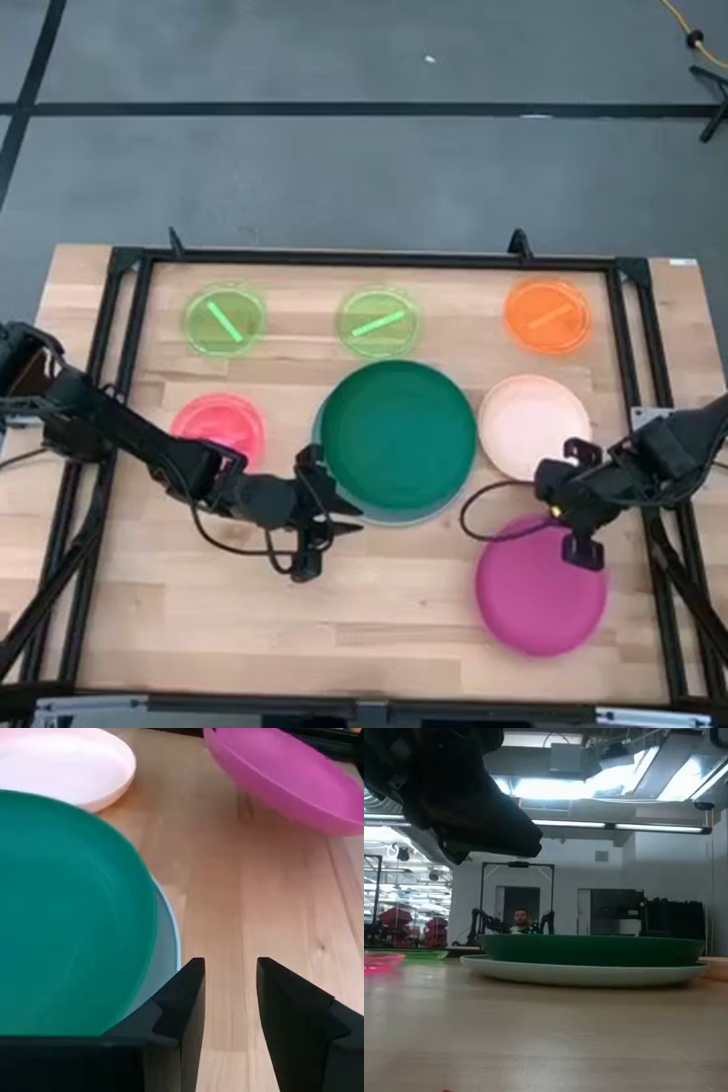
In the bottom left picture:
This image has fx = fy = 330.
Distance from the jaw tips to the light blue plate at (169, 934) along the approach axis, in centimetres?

around 10.4 cm

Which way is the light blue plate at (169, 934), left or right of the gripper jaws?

left

